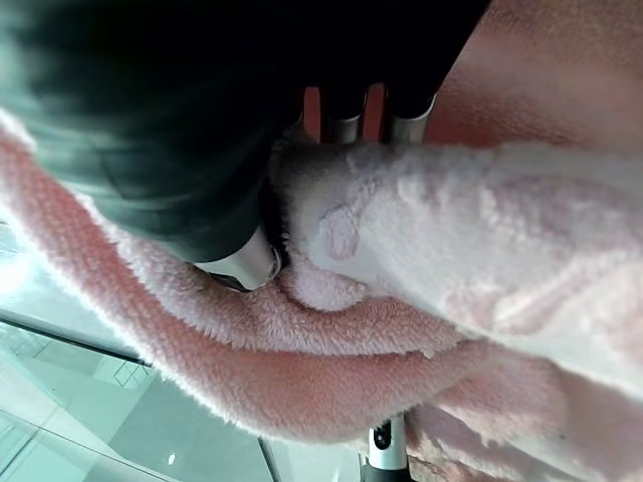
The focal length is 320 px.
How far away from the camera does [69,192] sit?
90 millimetres

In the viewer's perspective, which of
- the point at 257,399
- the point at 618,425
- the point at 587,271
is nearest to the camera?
the point at 587,271

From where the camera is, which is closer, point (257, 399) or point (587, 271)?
point (587, 271)

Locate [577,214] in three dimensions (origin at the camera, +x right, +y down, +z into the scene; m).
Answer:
(0.062, -0.010, 0.073)

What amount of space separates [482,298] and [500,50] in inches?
4.58

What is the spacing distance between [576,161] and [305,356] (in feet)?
0.302

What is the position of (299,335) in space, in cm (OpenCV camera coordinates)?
(-0.2, 2.4, 9.4)

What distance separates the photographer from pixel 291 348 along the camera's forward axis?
0.095 metres

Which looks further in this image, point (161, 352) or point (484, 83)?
point (484, 83)

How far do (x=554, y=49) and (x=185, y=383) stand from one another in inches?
7.48

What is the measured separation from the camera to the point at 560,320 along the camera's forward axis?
0.269ft

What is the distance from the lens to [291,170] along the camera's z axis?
0.092m

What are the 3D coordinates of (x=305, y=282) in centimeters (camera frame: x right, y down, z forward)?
(0.0, 0.8, 9.4)

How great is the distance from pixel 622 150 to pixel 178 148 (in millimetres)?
177

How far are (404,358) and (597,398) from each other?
9.4cm

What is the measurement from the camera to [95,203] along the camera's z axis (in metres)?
0.075

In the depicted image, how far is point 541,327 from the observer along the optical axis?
0.086 metres

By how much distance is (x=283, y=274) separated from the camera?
0.312 ft

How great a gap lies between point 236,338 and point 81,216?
57 millimetres

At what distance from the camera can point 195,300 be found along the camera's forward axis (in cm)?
8.5

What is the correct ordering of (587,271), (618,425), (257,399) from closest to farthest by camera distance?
(587,271), (257,399), (618,425)

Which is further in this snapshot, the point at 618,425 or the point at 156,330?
the point at 618,425

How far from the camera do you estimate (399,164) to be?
0.091 metres
